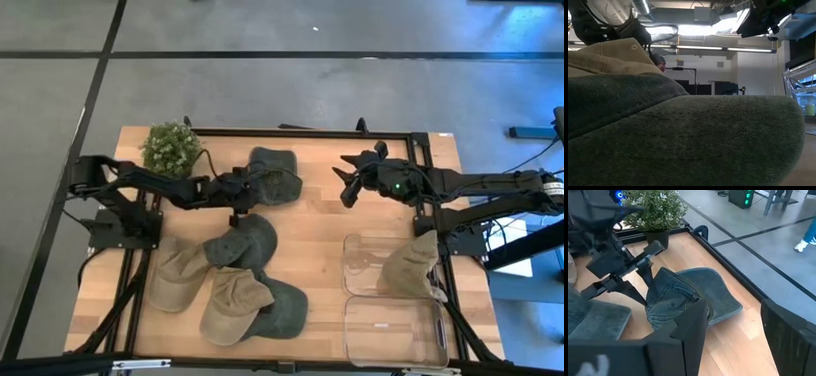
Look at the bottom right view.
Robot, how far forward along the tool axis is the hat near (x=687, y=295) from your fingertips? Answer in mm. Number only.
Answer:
286
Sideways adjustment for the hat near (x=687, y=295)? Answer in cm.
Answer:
8.5 left
